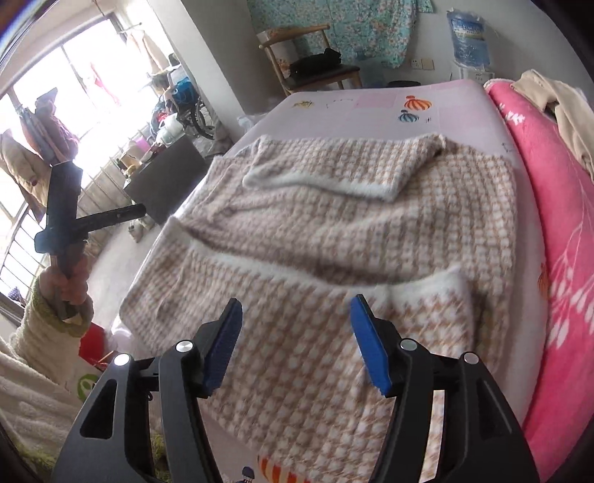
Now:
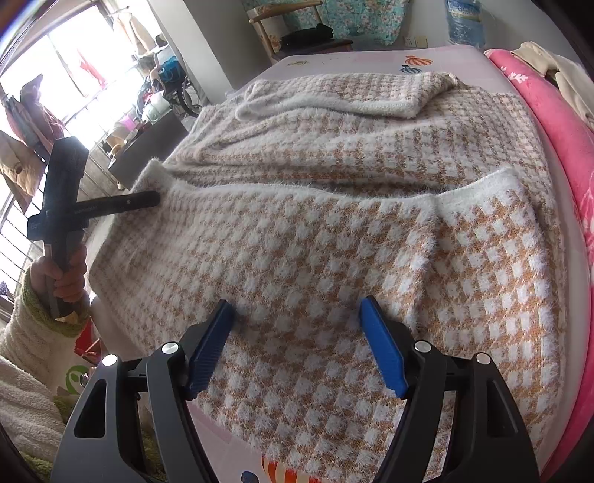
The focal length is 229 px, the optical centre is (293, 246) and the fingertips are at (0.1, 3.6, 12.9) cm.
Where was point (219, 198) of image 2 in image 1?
[231, 271]
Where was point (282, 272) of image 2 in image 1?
[274, 338]
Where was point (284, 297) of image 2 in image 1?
[274, 354]
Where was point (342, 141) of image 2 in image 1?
[325, 234]
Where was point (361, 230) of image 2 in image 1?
[330, 311]
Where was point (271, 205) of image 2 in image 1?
[269, 287]
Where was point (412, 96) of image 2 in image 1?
[394, 178]
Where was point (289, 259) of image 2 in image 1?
[278, 329]
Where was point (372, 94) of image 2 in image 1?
[360, 171]
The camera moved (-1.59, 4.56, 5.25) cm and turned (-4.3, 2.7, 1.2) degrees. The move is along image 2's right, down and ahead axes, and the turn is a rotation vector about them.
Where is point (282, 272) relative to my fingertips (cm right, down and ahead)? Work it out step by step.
Same point in image 1: (274, 338)
Lens distortion: too large to triangulate
Depth ~ 11.7 cm
Right of the camera = (x - centre x) * depth / focal length = (282 - 293) * 11.7 / 229 = -0.6 cm
Down from the camera = (y - centre y) * depth / focal length = (272 - 246) * 11.7 / 229 = 1.3 cm
From the fingertips = (right, down, depth) - fingertips = (-0.6, 1.3, 11.7) - (0.1, 3.6, 12.9) = (-0.7, -2.3, -1.2) cm
If I closed now, would that point be between the fingertips? no
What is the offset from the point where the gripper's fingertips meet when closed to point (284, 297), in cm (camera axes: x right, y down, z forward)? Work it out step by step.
Same point in image 1: (274, 354)
Lens distortion: too large to triangulate
Depth ~ 11.2 cm
Right of the camera = (x - centre x) * depth / focal length = (284 - 293) * 11.2 / 229 = -0.4 cm
Down from the camera = (y - centre y) * depth / focal length = (297 - 246) * 11.2 / 229 = 2.5 cm
From the fingertips = (right, down, depth) - fingertips = (-0.4, 2.5, 11.2) - (0.1, 3.6, 12.9) = (-0.5, -1.1, -1.7) cm
If I closed now, would that point be between the fingertips? maybe
